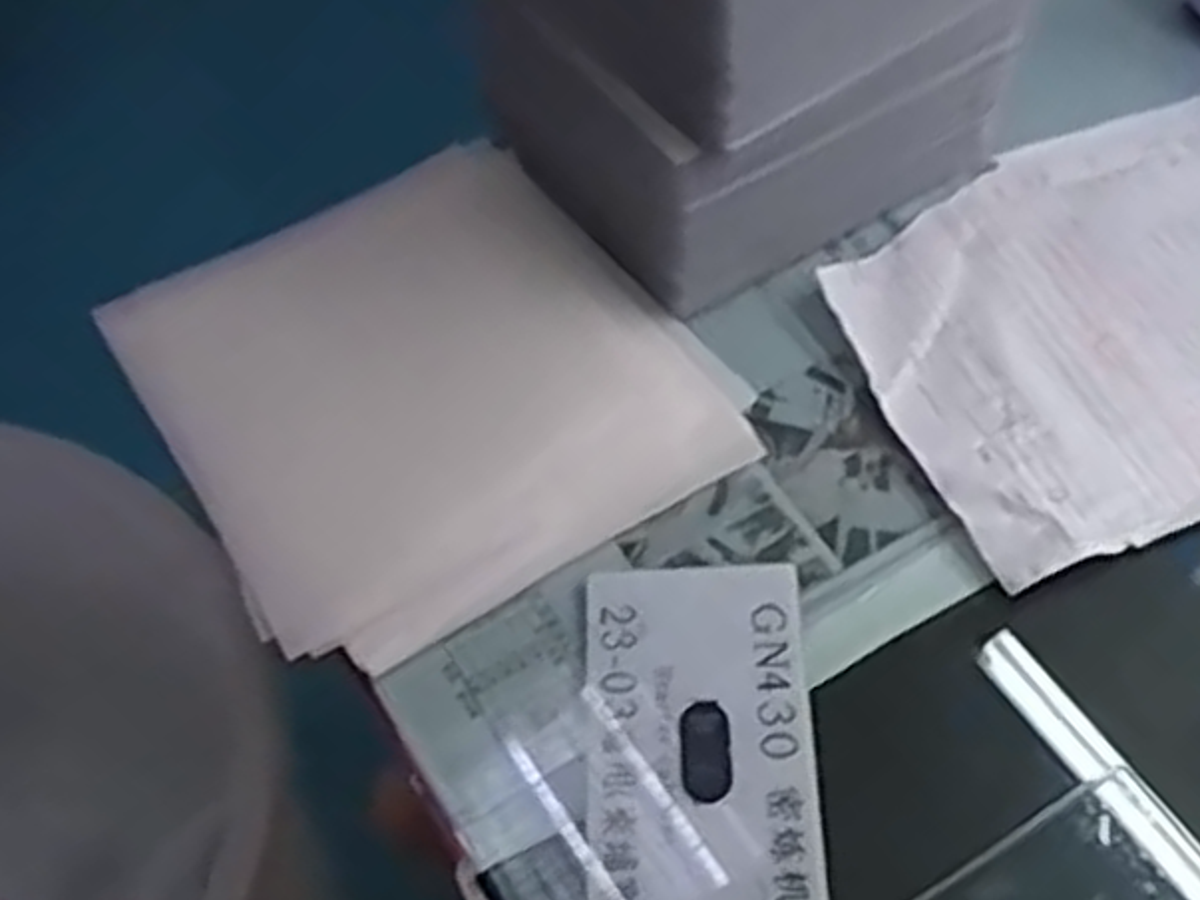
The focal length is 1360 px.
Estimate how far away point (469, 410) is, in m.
0.561
